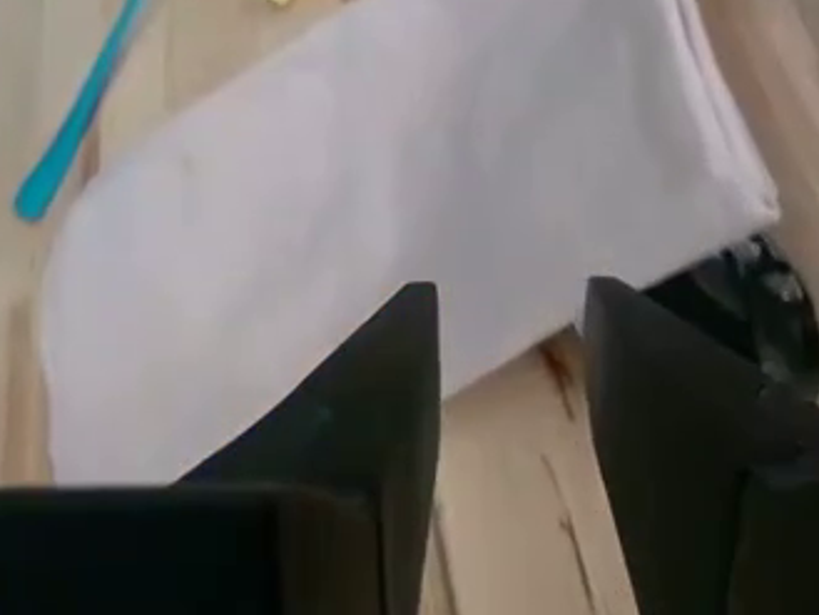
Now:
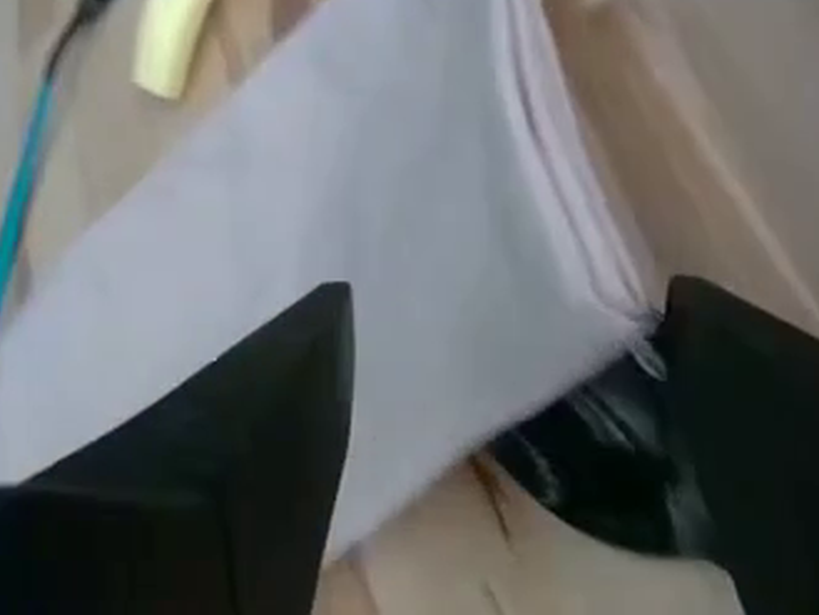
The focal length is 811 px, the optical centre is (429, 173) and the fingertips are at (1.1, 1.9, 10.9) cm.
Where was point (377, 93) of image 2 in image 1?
[516, 13]
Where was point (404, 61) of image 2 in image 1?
out of view
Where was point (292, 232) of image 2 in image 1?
[404, 130]
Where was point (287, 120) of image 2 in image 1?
[412, 30]
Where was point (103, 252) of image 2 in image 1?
[191, 137]
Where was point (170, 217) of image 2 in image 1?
[270, 110]
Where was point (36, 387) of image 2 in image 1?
[102, 256]
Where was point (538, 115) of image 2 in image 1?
[694, 31]
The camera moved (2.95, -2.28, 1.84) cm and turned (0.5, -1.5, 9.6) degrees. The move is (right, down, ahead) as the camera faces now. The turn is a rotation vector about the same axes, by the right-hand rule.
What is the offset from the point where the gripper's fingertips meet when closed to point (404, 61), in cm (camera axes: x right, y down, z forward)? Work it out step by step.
Match in image 1: out of view, so can't triangulate
Estimated depth ~ 17.7 cm
Right of the camera = (x - centre x) * depth / focal length = (404 - 429) * 17.7 / 811 = -0.5 cm
Down from the camera = (y - centre y) * depth / focal length = (61 - 173) * 17.7 / 811 = -2.4 cm
Offset = (right, down, depth) - fingertips = (-0.5, -2.4, 17.7) - (1.1, 1.9, 10.9) = (-1.6, -4.3, 6.8) cm
Between the fingers? no
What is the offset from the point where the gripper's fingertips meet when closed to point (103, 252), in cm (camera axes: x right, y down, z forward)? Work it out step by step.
Match in image 1: (191, 137)
Lens distortion: small
With the camera's turn undone = (191, 137) rotated by (-0.5, 1.5, -9.6) degrees = (212, 182)
Shift in x = 212 - 103 = 109 px
Pixels from centre = 212 - 429 = -217 px
Depth = (focal length * move right - pixels from centre * move ahead) / shift = (811 * 2.95 - (-217) * 1.84) / 109 = (2392.45 - (-399.28)) / 109 = 2791.73 / 109 = 25.6 cm
Right of the camera = (x - centre x) * depth / focal length = (103 - 429) * 25.6 / 811 = -10.3 cm
Down from the camera = (y - centre y) * depth / focal length = (252 - 173) * 25.6 / 811 = 2.5 cm
Offset = (right, down, depth) - fingertips = (-10.3, 2.5, 25.6) - (1.1, 1.9, 10.9) = (-11.4, 0.6, 14.7) cm
Between the fingers? no
